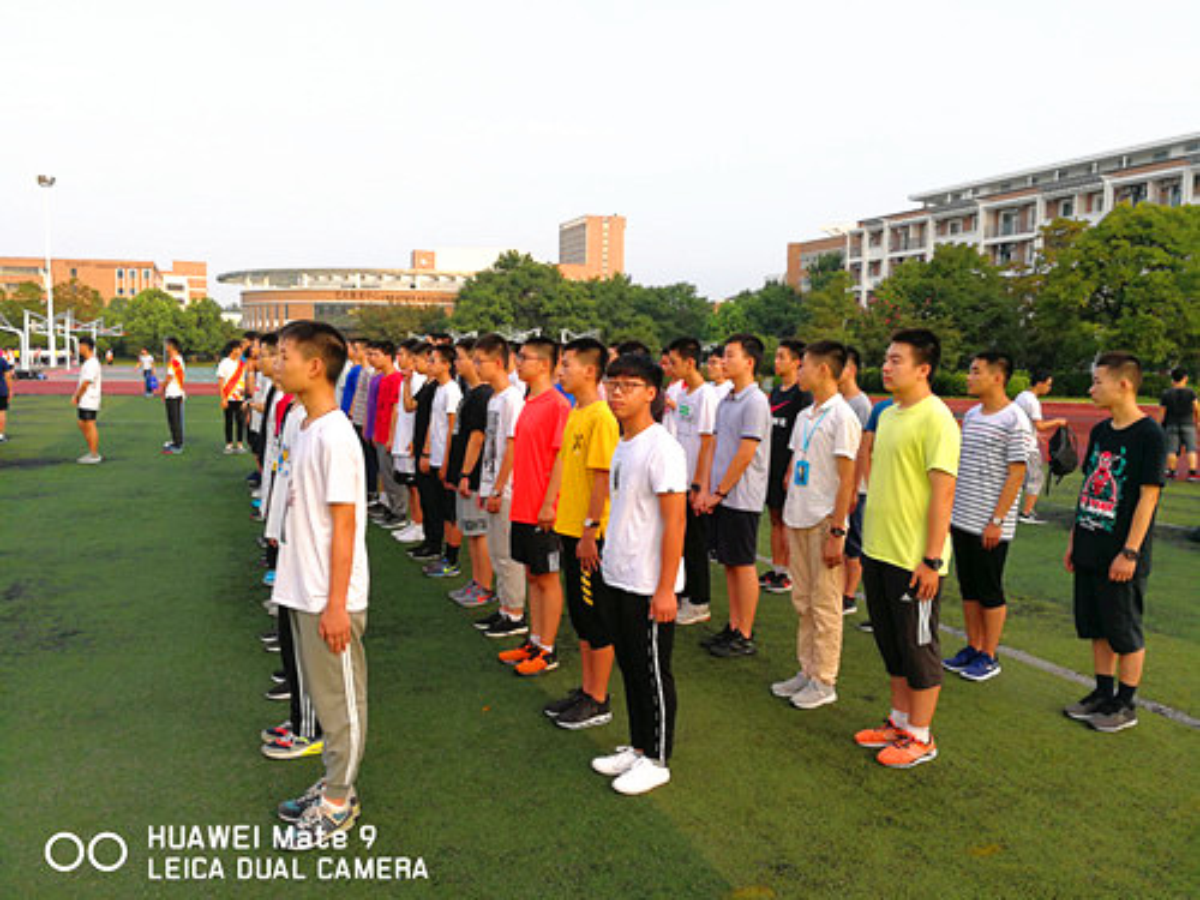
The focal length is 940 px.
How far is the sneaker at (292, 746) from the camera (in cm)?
379.1
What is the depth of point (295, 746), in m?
3.74
